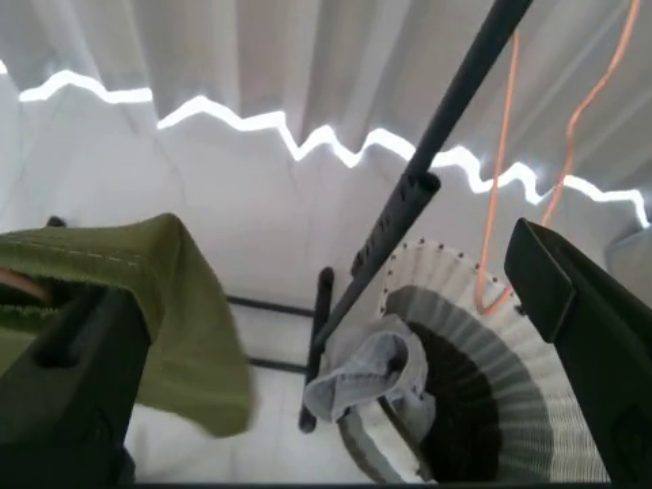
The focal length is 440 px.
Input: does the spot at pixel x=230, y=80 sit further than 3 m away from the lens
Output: No
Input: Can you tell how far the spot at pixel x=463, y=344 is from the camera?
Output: 0.95 m
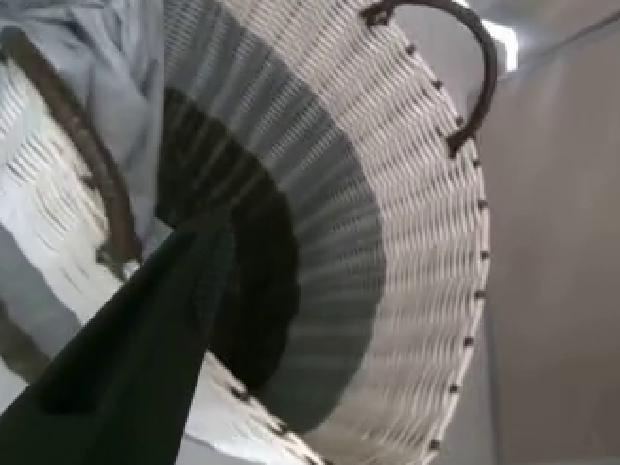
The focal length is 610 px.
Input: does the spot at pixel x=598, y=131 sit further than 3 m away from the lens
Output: No
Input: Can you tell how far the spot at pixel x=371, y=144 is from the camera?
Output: 0.62 m
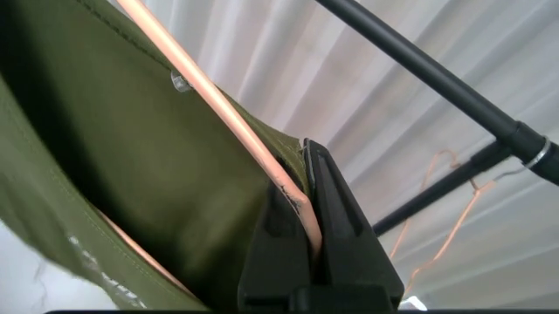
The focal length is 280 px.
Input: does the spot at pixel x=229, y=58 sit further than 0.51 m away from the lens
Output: Yes
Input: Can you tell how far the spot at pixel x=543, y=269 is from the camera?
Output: 1.01 m
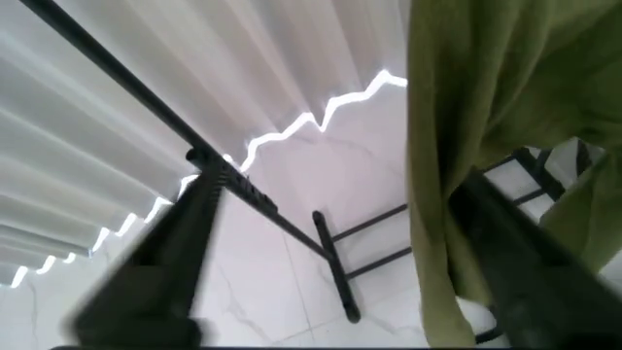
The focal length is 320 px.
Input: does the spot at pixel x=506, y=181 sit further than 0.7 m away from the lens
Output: Yes
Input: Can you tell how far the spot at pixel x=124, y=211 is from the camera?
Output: 1.47 m
